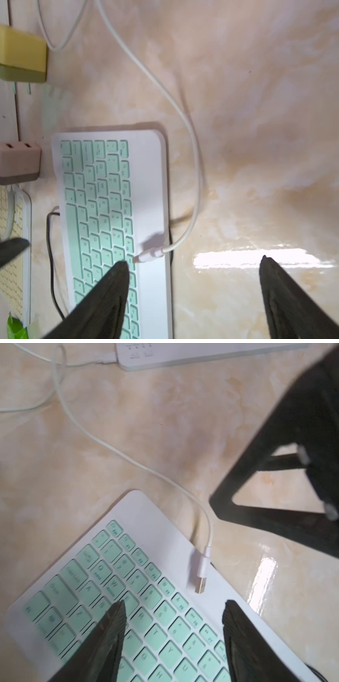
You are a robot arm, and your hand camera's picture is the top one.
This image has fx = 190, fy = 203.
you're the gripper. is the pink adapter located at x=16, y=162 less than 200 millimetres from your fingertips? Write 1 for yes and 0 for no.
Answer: 0
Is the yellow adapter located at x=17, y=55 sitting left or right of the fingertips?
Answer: left
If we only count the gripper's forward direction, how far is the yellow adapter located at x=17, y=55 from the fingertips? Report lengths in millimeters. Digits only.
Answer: 162
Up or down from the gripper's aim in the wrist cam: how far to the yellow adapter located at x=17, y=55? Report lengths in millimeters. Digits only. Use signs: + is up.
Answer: +93
